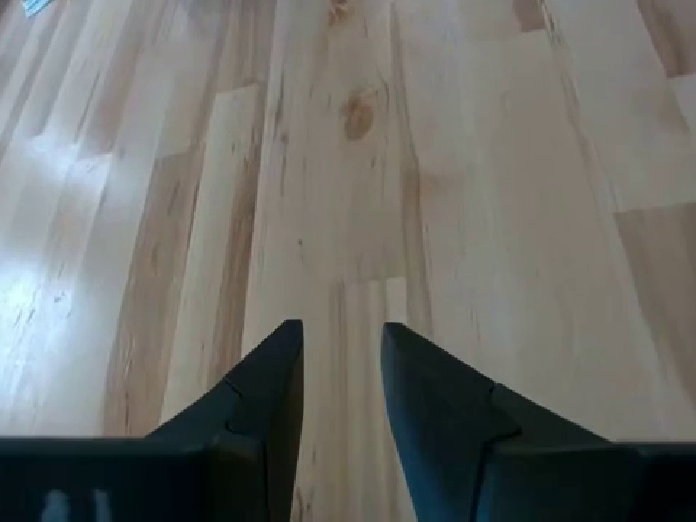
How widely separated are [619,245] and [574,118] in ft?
0.245

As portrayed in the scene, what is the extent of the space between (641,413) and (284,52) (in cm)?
30.6

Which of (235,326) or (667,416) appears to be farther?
(235,326)

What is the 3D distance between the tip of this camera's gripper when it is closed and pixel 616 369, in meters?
0.135

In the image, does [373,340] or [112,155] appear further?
[112,155]

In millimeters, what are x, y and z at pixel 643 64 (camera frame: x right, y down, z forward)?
(149, -100, 251)

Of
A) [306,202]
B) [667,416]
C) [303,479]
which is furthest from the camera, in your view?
[306,202]

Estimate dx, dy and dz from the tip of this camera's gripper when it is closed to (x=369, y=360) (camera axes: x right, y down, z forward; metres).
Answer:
(0.009, 0.027, 0.112)

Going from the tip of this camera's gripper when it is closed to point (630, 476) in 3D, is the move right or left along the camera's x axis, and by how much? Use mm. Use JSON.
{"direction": "right", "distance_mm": 22}

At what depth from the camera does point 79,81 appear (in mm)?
415

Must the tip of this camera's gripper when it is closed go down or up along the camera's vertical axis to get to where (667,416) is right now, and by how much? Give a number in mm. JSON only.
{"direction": "down", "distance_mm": 37}

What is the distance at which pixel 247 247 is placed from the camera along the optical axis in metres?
0.272

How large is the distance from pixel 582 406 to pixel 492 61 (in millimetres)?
195

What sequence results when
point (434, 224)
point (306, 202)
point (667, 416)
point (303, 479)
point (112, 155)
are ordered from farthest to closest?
1. point (112, 155)
2. point (306, 202)
3. point (434, 224)
4. point (303, 479)
5. point (667, 416)

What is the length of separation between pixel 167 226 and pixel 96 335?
81 millimetres

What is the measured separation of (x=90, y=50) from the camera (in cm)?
43.4

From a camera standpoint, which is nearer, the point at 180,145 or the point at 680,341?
the point at 680,341

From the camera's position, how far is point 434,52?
29.8 centimetres

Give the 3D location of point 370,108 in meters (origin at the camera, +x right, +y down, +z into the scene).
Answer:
(0.013, -0.094, 0.293)

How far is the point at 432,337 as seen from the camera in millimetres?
218

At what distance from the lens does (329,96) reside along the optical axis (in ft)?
1.011

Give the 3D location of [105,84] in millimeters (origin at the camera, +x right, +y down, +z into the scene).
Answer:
(-216, -157, 398)

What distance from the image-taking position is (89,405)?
255 mm

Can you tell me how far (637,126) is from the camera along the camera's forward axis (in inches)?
9.31

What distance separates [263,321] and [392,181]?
104 mm

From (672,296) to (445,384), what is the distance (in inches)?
6.61

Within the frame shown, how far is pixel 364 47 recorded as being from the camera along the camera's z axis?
0.320 metres
